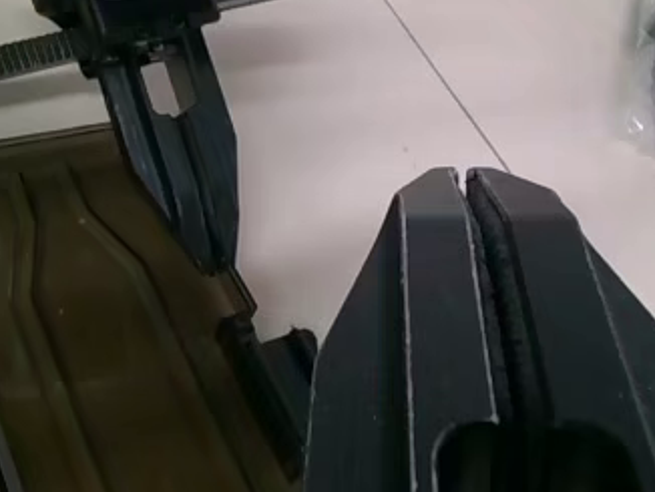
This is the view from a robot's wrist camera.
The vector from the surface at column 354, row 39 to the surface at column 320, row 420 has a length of 330 mm.
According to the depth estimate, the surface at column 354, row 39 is 373 mm from the camera.
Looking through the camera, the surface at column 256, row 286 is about 259 mm away.
